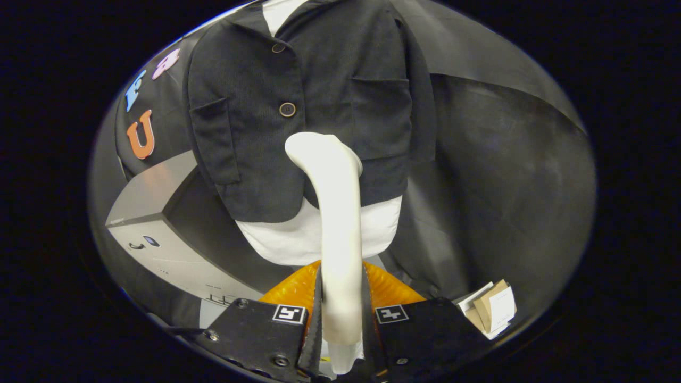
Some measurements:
<question>Need the farther of pixel 438,138 and the white curved plastic steamer at 335,213 from the camera.
A: pixel 438,138
B: the white curved plastic steamer at 335,213</question>
<answer>A</answer>
<question>pixel 264,143 further from lens than pixel 304,304
A: Yes
B: No</question>
<answer>A</answer>
<question>What depth would a depth sensor at the camera report for pixel 329,239?
A: 12.7 centimeters
B: 6.7 centimeters</question>
<answer>A</answer>
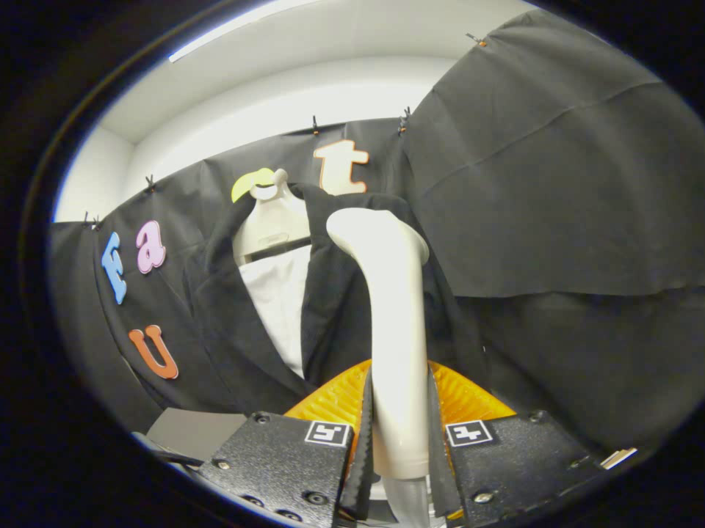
<question>Need the farther of the white shirt at 279,301 and the garment steamer at 392,308 from the camera.
A: the white shirt
B: the garment steamer</question>
<answer>A</answer>
<question>pixel 476,163 further from lens than pixel 264,288
A: No
B: Yes</question>
<answer>B</answer>
<question>What depth would a depth sensor at the camera report for the jacket at 339,308?
A: 88.2 centimeters
B: 50.7 centimeters
C: 29.1 centimeters
D: 16.7 centimeters</question>
<answer>C</answer>
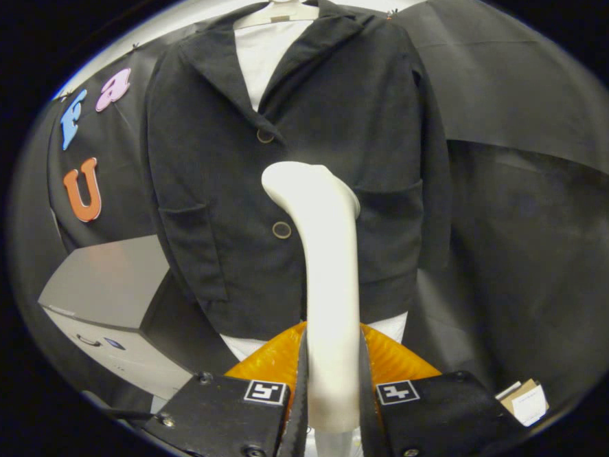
<question>Need the farther of the white garment steamer at 325,275 and the dark jacket at 235,213 from the camera.
A: the dark jacket
B: the white garment steamer</question>
<answer>A</answer>
<question>pixel 435,174 further from lens than pixel 489,243
A: Yes
B: No</question>
<answer>B</answer>
<question>What depth would a depth sensor at the camera report for pixel 256,321?
A: 20.0 centimeters
B: 9.4 centimeters
C: 29.1 centimeters
D: 13.7 centimeters</question>
<answer>C</answer>
